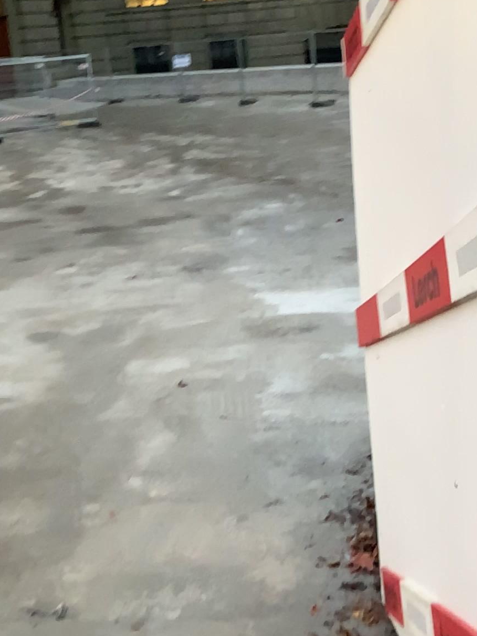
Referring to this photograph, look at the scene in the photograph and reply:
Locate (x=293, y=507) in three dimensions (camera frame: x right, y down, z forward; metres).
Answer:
(0.25, 0.86, 4.09)

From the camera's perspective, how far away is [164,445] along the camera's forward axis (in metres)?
4.70

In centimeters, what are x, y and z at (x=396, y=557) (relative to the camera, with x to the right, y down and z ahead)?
(51, 77, 293)

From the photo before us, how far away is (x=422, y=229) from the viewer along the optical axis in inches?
95.3

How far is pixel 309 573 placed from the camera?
11.9 ft

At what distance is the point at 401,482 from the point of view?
287 cm

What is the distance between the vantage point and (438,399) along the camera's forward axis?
2115 mm

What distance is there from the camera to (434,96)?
1.86m

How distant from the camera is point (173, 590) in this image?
3.55m

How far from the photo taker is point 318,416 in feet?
16.3

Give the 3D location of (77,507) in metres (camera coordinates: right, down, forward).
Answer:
(-0.76, 0.89, 4.19)

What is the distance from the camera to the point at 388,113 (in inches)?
94.3
